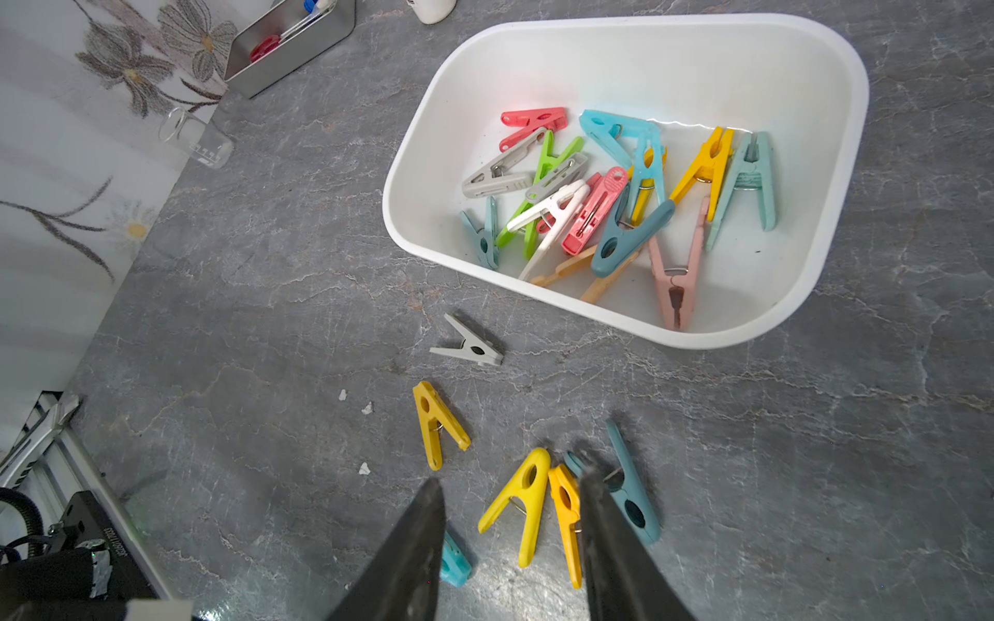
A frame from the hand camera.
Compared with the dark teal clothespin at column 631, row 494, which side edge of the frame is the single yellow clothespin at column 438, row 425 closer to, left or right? left
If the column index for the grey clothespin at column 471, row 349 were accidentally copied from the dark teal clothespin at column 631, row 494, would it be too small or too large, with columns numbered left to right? too large
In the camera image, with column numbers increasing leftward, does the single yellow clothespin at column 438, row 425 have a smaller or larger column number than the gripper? larger
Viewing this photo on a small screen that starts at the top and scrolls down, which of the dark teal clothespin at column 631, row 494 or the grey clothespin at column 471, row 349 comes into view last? the dark teal clothespin
